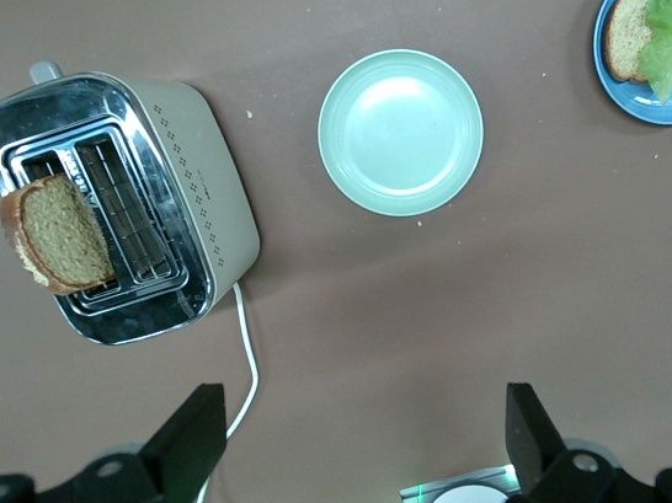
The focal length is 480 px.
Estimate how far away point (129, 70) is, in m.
0.579
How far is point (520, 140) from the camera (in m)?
0.599
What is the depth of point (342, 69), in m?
0.580
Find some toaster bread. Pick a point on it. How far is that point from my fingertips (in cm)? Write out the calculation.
Where the fingertips would meet: at (368, 393), depth ≈ 16.4 cm
Toaster bread: at (51, 225), depth ≈ 41.3 cm
Ahead = object depth − fingertip depth = 41.3 − 16.4 = 24.9 cm
Right of the fingertips ≈ -29.3 cm
Down from the fingertips ≈ -5.1 cm
Distance = √(ahead² + right² + down²) = √(24.9² + (-29.3)² + (-5.1)²) = 38.8 cm
